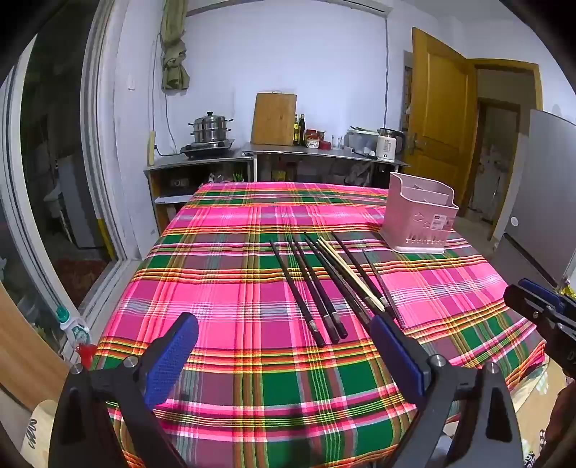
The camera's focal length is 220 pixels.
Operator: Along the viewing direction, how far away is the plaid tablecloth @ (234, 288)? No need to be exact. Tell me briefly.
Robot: Somewhere near 0.31 m.
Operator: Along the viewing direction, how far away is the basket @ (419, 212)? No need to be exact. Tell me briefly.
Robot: Somewhere near 0.36 m.
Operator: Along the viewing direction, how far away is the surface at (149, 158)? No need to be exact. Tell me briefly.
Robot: Somewhere near 1.18 m.
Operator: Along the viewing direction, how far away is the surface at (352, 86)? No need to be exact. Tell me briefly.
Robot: Somewhere near 1.42 m.
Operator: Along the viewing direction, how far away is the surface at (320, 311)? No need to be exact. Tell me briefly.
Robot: Somewhere near 0.28 m.
